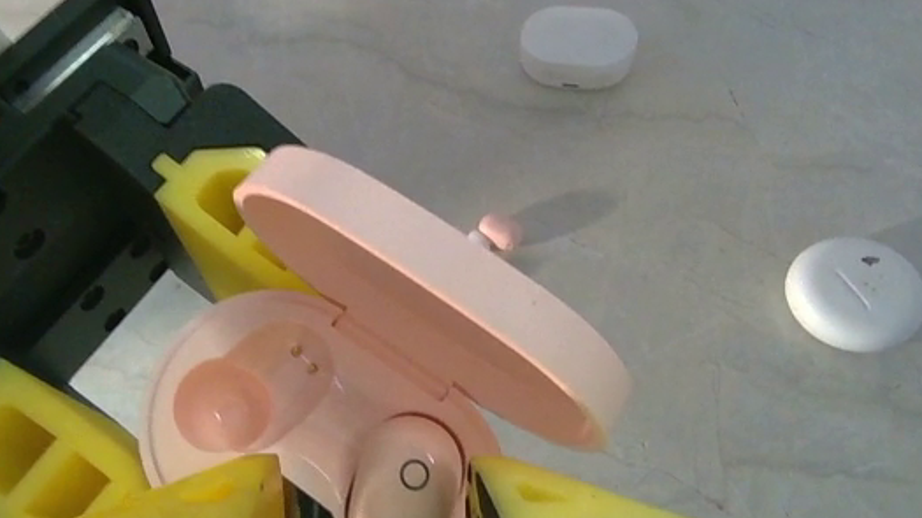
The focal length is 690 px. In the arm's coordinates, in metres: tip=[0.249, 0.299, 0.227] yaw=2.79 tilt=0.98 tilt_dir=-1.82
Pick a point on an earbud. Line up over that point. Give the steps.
Earbud: at (408, 482)
Where the gripper would land: (377, 495)
Error right in the picture ≈ 0.005 m
Error up in the picture ≈ 0.002 m
Picture right, in the arm's axes = (cos(yaw), sin(yaw)) = (cos(2.79), sin(2.79)) = (-0.939, 0.344)
Picture up, in the arm's axes = (-sin(yaw), cos(yaw)) = (-0.344, -0.939)
Move = error right * picture right + error up * picture up = 0.005 * (-0.939, 0.344) + 0.002 * (-0.344, -0.939) = (-0.005, 0.000) m
Target = tip + move = (0.249, 0.299) + (-0.005, 0.000) = (0.244, 0.299) m
Distance to move = sqrt((-0.005)^2 + 0.000^2) = 0.005 m
Lined up before moving (within 0.02 m)? 0.005 < 0.02, so yes
